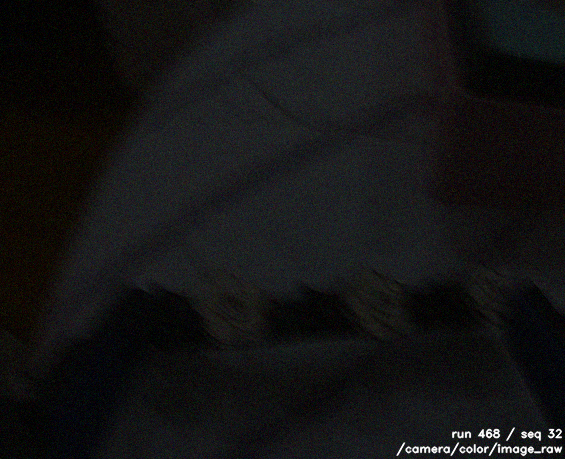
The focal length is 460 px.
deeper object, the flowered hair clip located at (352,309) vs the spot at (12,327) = The spot at (12,327)
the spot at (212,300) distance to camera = 3.8 in
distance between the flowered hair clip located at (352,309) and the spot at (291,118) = 3.8 in
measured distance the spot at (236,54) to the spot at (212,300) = 5.5 in
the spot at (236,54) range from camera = 7.9 in
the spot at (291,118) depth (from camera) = 6.8 in
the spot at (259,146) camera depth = 6.5 in
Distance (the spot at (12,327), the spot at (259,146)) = 38.5 in
